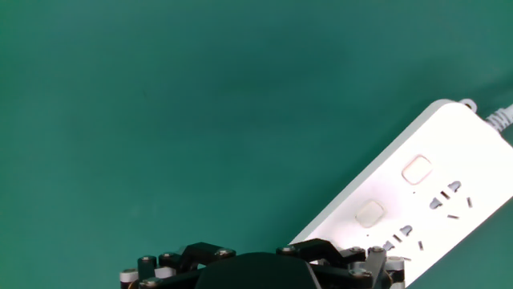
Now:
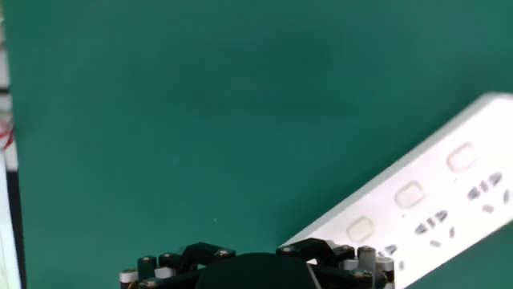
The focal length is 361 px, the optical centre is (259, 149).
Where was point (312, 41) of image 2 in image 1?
[251, 71]
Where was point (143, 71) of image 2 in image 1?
[91, 125]
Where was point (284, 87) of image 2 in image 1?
[233, 121]
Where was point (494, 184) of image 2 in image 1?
[454, 192]
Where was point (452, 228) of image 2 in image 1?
[420, 242]
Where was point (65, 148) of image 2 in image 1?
[31, 211]
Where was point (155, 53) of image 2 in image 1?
[100, 106]
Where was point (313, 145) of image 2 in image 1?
[271, 174]
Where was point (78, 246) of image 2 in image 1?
out of view
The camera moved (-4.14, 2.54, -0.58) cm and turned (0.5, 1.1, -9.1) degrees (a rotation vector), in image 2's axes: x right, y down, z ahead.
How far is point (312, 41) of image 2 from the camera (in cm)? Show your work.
Same point in image 1: (251, 71)
Lens distortion: small
With the camera's turn undone = (251, 71) rotated by (-0.5, -1.1, 9.1) degrees = (256, 73)
Shift in x = 256 - 312 = -56 px
Pixels from centre = 256 - 259 = -3 px
Depth = (focal length * move right - pixels from centre * move ahead) / shift = (361 * (-4.14) - (-3) * (-0.58)) / (-56) = (-1494.54 - 1.74) / (-56) = -1496.28 / (-56) = 26.7 cm
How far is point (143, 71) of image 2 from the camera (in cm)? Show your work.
Same point in image 1: (91, 125)
Lens distortion: small
With the camera's turn undone = (91, 125) rotated by (-0.5, -1.1, 9.1) degrees = (88, 101)
Shift in x = 88 - 143 = -55 px
Pixels from centre = 88 - 259 = -171 px
Depth = (focal length * move right - pixels from centre * move ahead) / shift = (361 * (-4.14) - (-171) * (-0.58)) / (-55) = (-1494.54 - 99.18) / (-55) = -1593.72 / (-55) = 29.0 cm
